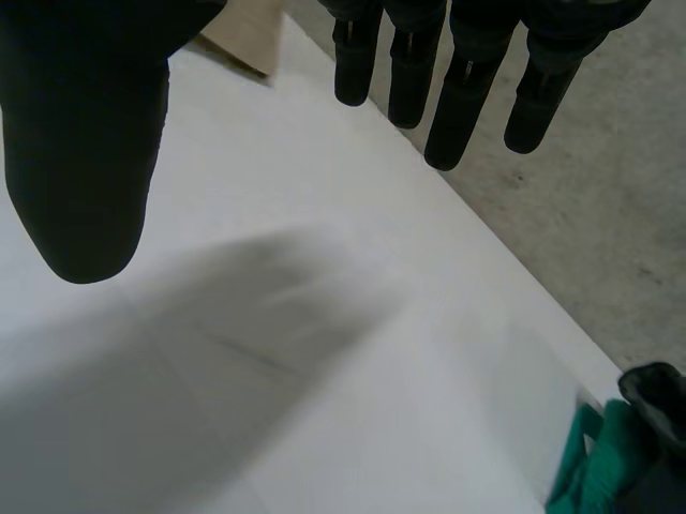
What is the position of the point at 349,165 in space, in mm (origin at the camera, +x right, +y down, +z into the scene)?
(11, -91, 439)

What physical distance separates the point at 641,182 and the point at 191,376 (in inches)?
22.67

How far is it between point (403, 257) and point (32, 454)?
28.7 centimetres

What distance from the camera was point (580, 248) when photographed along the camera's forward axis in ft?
1.879

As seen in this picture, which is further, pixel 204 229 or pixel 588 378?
pixel 588 378

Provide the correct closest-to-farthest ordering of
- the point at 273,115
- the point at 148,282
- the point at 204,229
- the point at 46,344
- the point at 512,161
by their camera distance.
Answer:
the point at 46,344 < the point at 148,282 < the point at 204,229 < the point at 273,115 < the point at 512,161

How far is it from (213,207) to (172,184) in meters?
0.027

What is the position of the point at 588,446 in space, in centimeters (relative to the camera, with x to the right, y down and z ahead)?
(19.8, 15.3, 33.1)

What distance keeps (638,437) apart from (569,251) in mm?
329

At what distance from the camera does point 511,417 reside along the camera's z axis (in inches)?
11.94

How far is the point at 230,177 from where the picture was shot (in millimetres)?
291

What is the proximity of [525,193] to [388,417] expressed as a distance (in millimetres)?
471

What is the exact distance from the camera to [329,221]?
0.332m

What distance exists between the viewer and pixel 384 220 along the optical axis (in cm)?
40.0

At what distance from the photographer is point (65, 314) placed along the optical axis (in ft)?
0.536

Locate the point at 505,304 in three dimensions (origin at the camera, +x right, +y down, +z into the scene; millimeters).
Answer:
(173, 53, 439)

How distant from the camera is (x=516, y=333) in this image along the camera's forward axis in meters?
0.405

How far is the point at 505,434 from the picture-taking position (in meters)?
0.284

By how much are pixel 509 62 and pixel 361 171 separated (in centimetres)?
30.2

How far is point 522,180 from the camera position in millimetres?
596

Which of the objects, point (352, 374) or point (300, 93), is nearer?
point (352, 374)

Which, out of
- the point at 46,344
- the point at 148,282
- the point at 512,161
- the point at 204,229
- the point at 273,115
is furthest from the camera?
the point at 512,161

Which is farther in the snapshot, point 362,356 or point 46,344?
point 362,356
